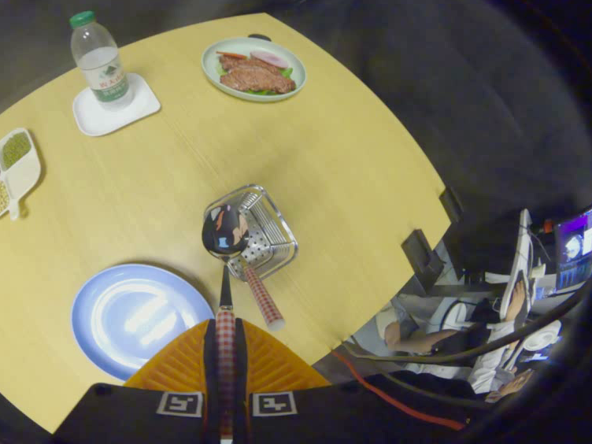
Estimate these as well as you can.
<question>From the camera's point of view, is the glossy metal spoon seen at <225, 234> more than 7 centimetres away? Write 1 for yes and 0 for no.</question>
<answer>1</answer>
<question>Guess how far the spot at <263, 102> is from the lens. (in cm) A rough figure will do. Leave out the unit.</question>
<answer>41</answer>
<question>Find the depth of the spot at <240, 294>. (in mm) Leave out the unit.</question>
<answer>344</answer>
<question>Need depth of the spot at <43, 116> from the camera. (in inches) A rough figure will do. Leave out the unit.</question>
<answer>10</answer>
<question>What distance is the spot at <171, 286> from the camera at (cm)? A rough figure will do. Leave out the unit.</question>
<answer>29</answer>
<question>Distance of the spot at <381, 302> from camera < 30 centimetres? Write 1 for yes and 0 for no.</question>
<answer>0</answer>
